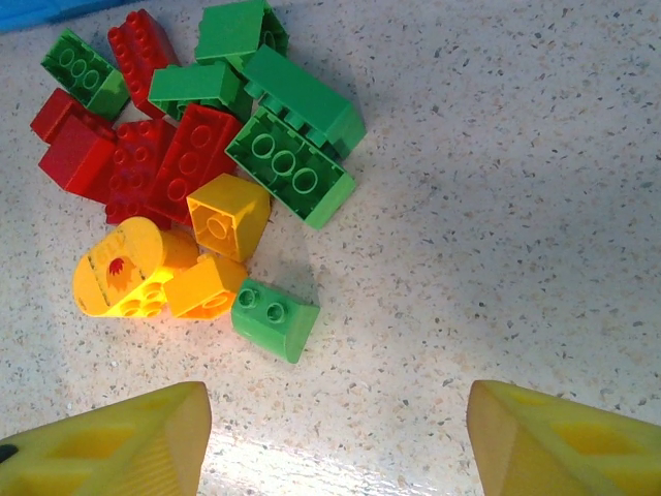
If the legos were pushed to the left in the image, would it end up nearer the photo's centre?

No

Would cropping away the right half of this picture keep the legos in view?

Yes

